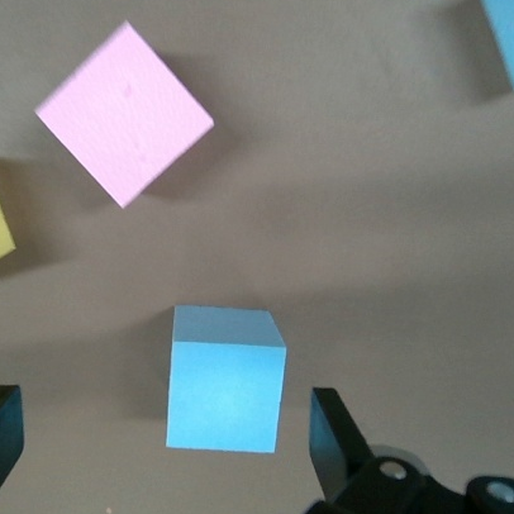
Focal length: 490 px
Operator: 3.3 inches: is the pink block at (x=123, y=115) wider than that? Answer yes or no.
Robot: no
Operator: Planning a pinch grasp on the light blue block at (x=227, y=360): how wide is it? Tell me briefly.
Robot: The light blue block at (x=227, y=360) has a width of 2.3 inches.
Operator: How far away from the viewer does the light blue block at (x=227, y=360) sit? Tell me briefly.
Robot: From the lens, the light blue block at (x=227, y=360) is about 10.0 inches away.
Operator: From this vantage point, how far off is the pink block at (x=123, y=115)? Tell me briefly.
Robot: Measured from the camera, the pink block at (x=123, y=115) is 9.0 inches away.
